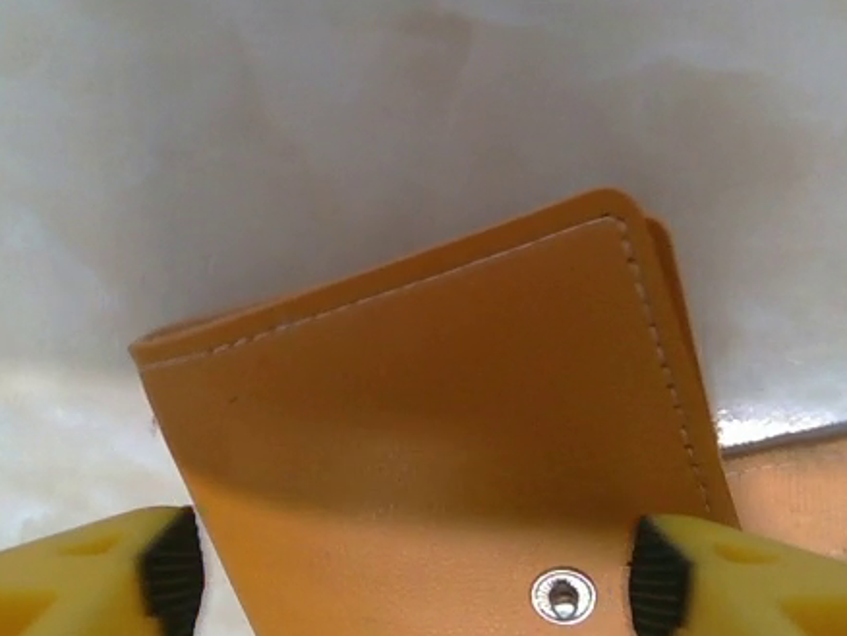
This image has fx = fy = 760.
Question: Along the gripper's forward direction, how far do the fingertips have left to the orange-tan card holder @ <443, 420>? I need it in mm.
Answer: 11

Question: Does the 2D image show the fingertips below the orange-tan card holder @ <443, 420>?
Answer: yes

